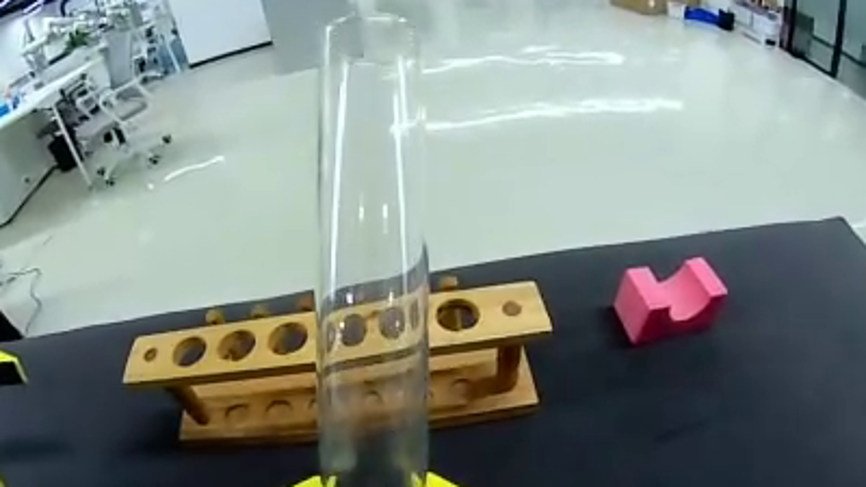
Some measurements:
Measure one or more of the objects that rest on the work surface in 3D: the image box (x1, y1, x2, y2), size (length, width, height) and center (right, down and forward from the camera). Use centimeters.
pink foam block: [613, 258, 727, 344], [8.4, 3.9, 3.7], [18.0, 3.9, 31.1] cm

